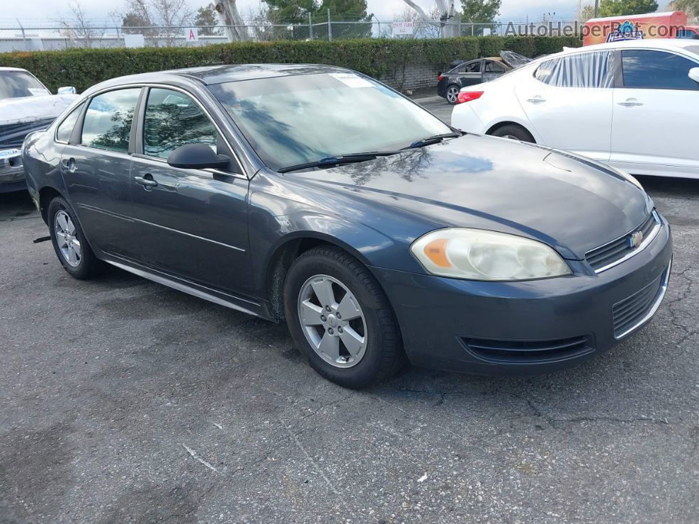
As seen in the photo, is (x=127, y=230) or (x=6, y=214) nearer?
(x=127, y=230)

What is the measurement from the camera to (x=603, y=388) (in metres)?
3.08

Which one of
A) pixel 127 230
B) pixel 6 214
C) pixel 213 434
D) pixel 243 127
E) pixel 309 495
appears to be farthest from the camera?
pixel 6 214

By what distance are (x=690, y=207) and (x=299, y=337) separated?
440cm

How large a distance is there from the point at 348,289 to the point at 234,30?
76.6 ft

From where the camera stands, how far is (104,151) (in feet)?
14.6

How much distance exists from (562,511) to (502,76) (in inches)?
243

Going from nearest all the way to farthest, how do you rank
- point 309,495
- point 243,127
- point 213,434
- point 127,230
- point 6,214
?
point 309,495 < point 213,434 < point 243,127 < point 127,230 < point 6,214

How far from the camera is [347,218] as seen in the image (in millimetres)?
3026

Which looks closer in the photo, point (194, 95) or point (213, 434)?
point (213, 434)

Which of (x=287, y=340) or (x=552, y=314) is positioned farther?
(x=287, y=340)

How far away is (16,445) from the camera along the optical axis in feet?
9.83

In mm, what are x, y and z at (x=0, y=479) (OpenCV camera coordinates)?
(-1476, 919, 2752)

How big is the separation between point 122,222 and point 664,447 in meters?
3.43

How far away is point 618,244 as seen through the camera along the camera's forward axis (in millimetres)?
2995

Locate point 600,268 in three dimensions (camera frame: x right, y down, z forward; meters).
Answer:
(1.09, 0.03, 2.83)

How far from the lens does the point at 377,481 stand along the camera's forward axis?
2560 millimetres

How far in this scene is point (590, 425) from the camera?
280cm

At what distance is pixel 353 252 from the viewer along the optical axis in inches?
117

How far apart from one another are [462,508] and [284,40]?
2092 centimetres

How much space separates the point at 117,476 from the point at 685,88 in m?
5.94

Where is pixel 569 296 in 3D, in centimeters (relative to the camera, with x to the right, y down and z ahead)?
(90, 14, 267)

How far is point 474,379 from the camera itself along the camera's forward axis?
327 cm
